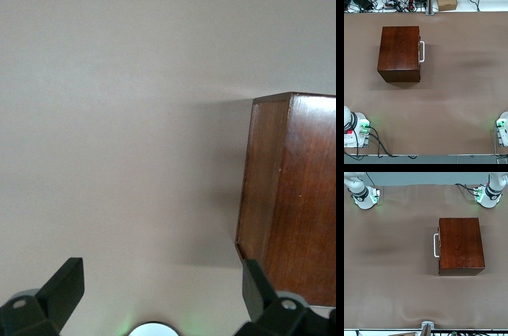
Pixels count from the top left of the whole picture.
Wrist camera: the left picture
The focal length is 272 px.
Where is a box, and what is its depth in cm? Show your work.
Pixel: (332, 203)
Edge pixels: (315, 304), (334, 96)
Size in pixels = √((334 - 315)² + (304 - 96)²) = 209 px
Physical size ≈ 33.8 cm
Depth = focal length × physical size / size in pixels = 272 × 33.8 / 209 = 44.0 cm
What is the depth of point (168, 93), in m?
0.588
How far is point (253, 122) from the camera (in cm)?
57.8
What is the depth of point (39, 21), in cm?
55.9
